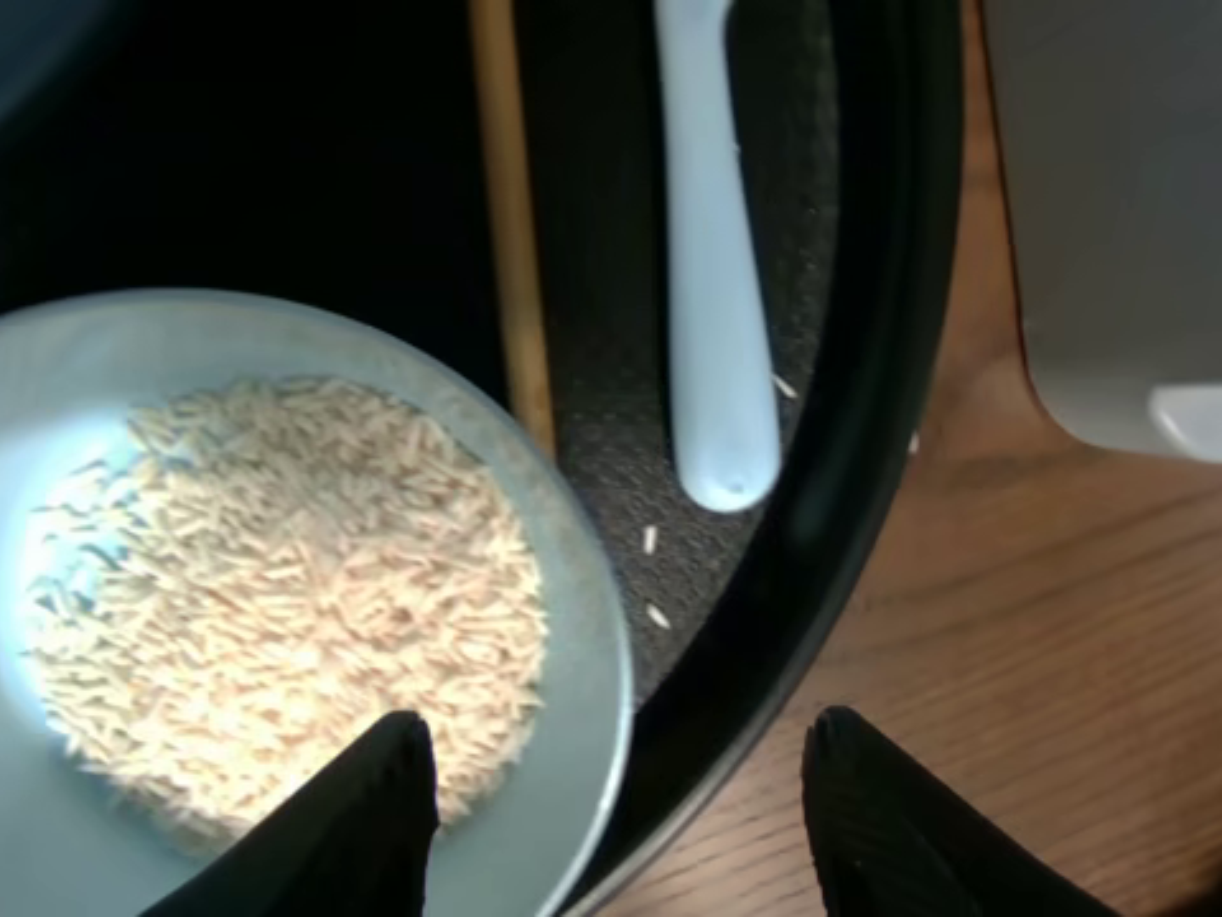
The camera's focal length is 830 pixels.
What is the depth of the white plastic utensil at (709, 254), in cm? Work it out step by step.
Real size ≈ 1.6 cm
Opposite edges: (669, 258), (751, 251)
Apparent size = √((751 - 669)² + (258 - 251)²) = 82 px
Distance = focal length × real size / apparent size = 830 × 1.6 / 82 = 16.2 cm
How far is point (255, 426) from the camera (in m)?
0.15
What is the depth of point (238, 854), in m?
0.06
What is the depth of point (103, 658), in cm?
14.8
